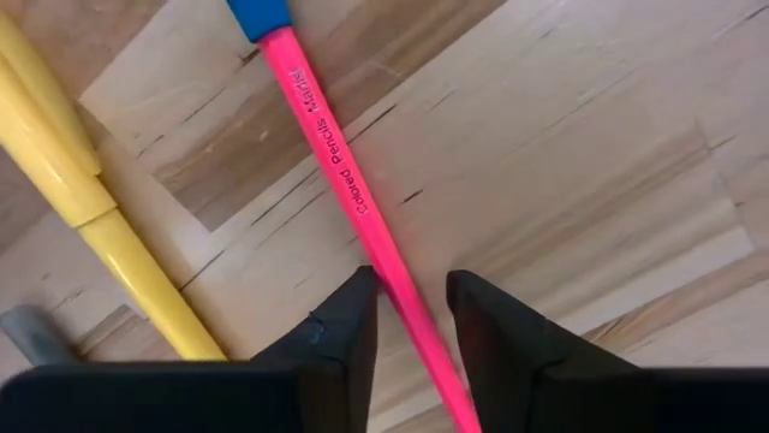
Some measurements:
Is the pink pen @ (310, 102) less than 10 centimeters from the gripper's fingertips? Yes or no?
Yes
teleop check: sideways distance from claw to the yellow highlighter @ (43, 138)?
Left: 0.089 meters
